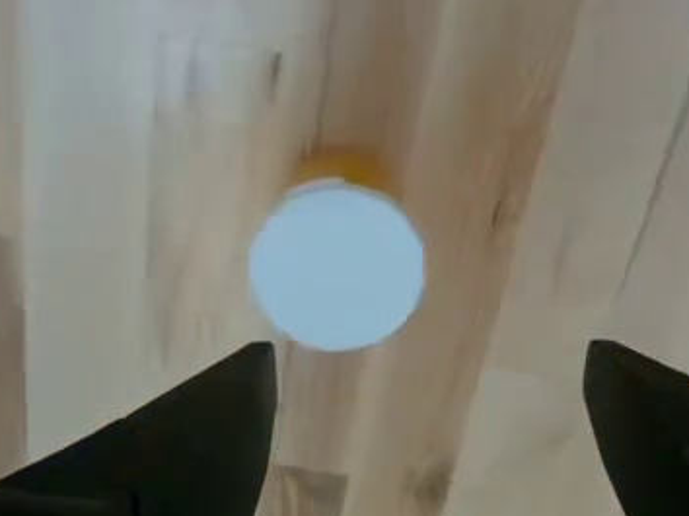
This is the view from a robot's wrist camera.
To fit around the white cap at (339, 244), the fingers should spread 4.4 centimetres.
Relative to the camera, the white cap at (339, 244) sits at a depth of 15.8 centimetres.
